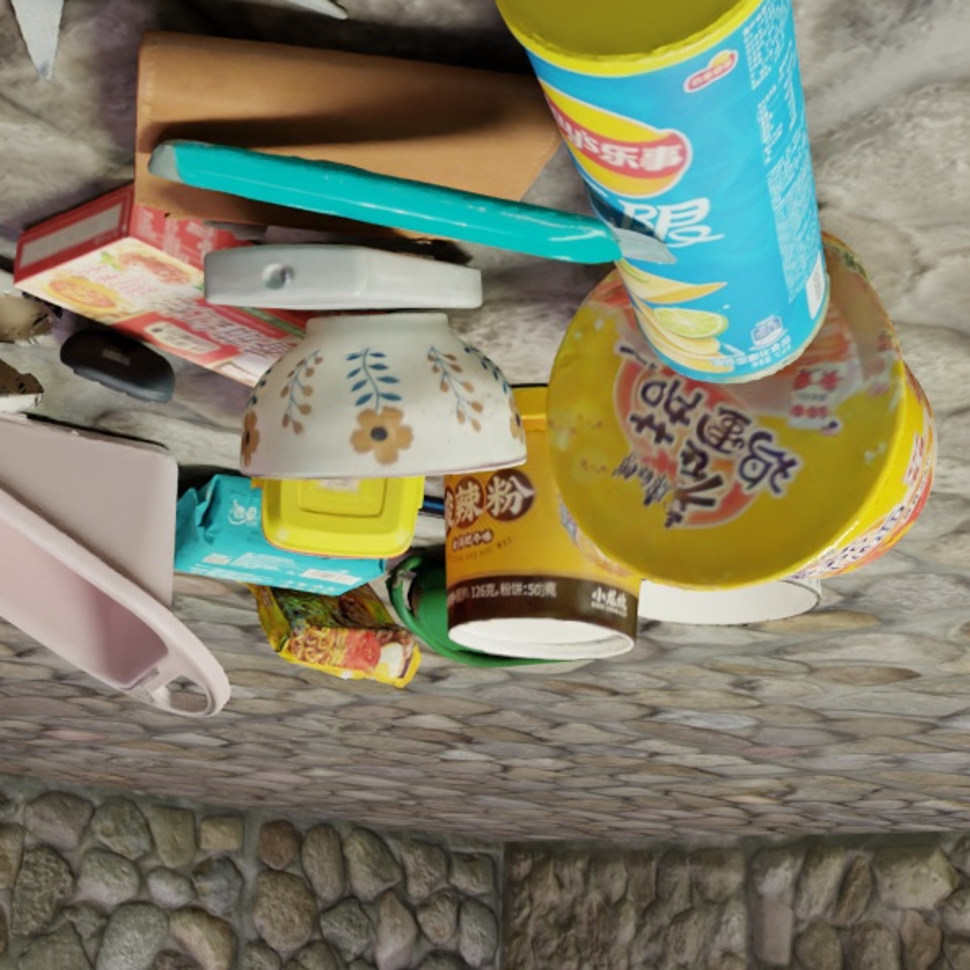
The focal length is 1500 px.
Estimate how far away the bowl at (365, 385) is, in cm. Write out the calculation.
Edge pixels: (243, 419), (517, 410)
Real span parallel to the image plane ≈ 10.8 cm
Apparent span = sqrt((517 - 243)^2 + (419 - 410)^2) = 274 px
Depth = focal length * real span / apparent span = 1500 * 10.8 / 274 = 59.1 cm
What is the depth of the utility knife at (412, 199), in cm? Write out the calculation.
Edge pixels: (152, 152), (675, 259)
Real span parallel to the image plane ≈ 15.8 cm
Apparent span = sqrt((675 - 152)^2 + (259 - 152)^2) = 534 px
Depth = focal length * real span / apparent span = 1500 * 15.8 / 534 = 44.4 cm
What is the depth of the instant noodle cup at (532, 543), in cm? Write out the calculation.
Edge pixels: (542, 386), (542, 659)
Real span parallel to the image plane ≈ 13.8 cm
Apparent span = 659 - 386 = 273 px
Depth = focal length * real span / apparent span = 1500 * 13.8 / 273 = 75.8 cm
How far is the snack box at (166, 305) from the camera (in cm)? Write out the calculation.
Edge pixels: (27, 229), (296, 343)
Real span parallel to the image plane ≈ 12.2 cm
Apparent span = sqrt((296 - 27)^2 + (343 - 229)^2) = 292 px
Depth = focal length * real span / apparent span = 1500 * 12.2 / 292 = 62.7 cm
